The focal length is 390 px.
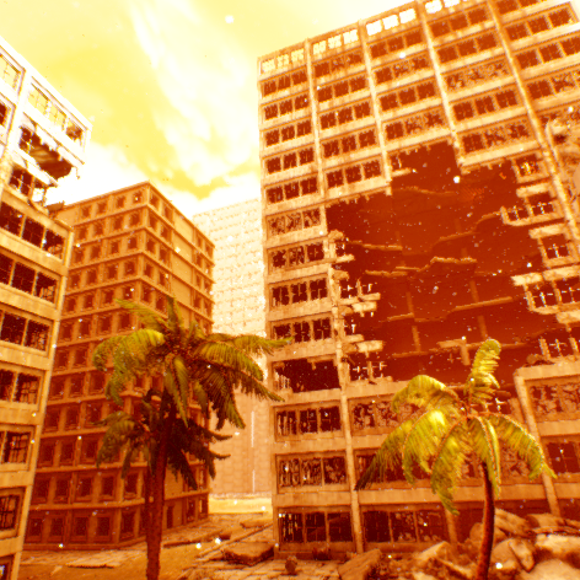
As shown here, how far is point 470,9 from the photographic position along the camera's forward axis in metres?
33.3

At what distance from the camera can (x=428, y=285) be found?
3218 cm

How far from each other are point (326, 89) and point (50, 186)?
23.5 m

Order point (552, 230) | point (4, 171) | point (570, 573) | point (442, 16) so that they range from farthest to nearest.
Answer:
1. point (442, 16)
2. point (552, 230)
3. point (4, 171)
4. point (570, 573)

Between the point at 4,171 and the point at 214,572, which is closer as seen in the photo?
the point at 214,572

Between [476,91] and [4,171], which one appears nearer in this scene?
[4,171]

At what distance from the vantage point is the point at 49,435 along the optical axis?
36913 mm

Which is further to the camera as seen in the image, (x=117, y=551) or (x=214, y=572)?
(x=117, y=551)

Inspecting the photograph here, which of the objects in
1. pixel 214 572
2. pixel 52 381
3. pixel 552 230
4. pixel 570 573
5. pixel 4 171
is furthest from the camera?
pixel 52 381

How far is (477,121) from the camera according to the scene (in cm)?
2900

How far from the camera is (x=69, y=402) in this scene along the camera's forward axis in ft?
123

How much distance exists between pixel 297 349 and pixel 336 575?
13007 millimetres

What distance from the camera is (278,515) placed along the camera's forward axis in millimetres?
23279

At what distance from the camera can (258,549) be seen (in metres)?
22.6

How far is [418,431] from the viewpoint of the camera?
1101 cm

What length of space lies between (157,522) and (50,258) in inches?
712

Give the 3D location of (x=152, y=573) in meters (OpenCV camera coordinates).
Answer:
(-4.35, 9.00, 12.02)

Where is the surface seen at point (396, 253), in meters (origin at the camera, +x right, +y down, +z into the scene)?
(8.60, -2.85, 32.01)

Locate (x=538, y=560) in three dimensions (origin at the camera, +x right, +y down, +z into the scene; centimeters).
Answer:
(1026, 1120, 1565)

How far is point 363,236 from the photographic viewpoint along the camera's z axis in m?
36.2

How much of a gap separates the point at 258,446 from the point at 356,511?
5182 centimetres

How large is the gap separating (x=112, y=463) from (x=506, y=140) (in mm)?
40250

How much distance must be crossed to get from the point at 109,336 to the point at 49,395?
28.6 ft
